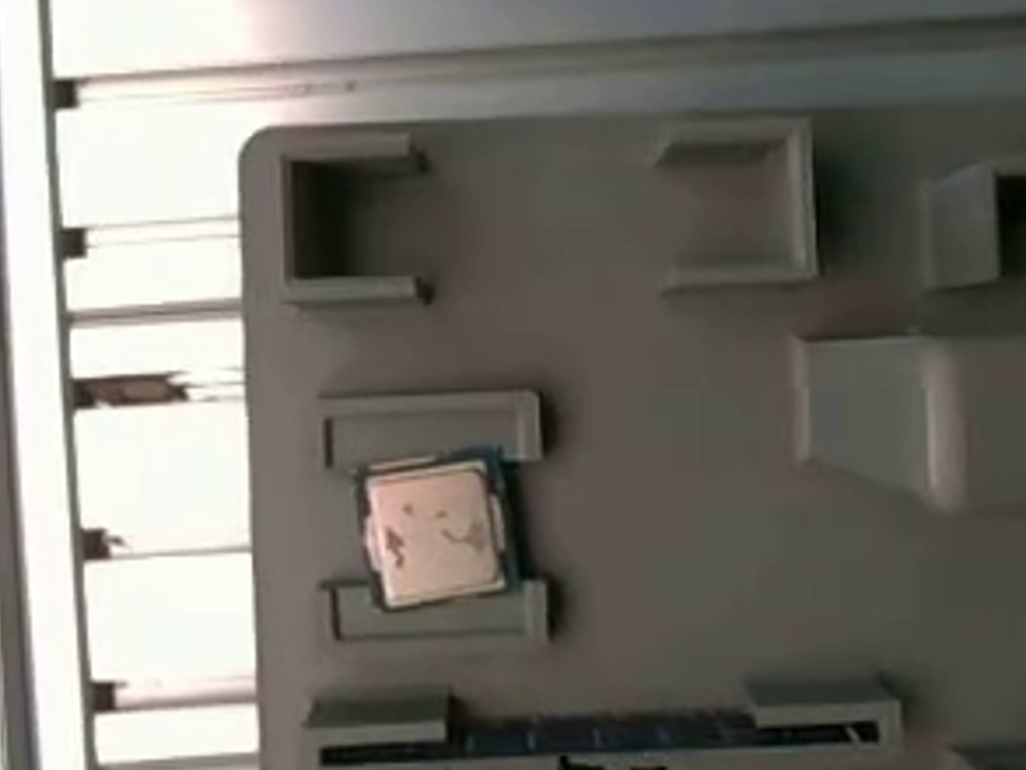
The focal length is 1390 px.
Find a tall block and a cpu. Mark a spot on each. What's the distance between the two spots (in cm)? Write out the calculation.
Tall block: pixel (940, 418), depth ~ 22.4 cm
Cpu: pixel (435, 526), depth ~ 34.5 cm
Difference across the image ~ 9.7 cm
Depth difference = 34.5 - 22.4 = 12.1 cm
Straight-line distance = sqrt(difference across the image**2 + depth difference**2) = sqrt(9.7**2 + 12.1**2) = 15.5 cm
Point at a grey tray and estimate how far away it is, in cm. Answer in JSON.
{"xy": [604, 316], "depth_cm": 36.0}
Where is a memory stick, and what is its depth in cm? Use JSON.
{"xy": [569, 733], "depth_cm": 34.8}
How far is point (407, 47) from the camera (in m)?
0.369
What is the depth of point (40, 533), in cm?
36.3
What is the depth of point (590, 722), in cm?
35.4
